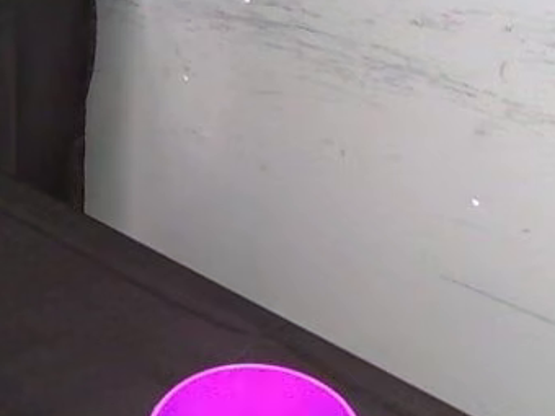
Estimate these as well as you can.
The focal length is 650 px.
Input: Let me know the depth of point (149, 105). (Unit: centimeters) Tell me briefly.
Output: Point (149, 105) lies at roughly 89.7 centimeters from the camera.
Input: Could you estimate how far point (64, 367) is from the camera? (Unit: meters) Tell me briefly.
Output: Looking through the camera, point (64, 367) is about 0.402 meters away.
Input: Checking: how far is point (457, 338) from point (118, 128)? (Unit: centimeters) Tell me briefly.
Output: The 3D distance between point (457, 338) and point (118, 128) comes to 55.9 centimeters.
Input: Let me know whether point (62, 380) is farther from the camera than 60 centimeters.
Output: no
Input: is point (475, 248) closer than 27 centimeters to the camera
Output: no
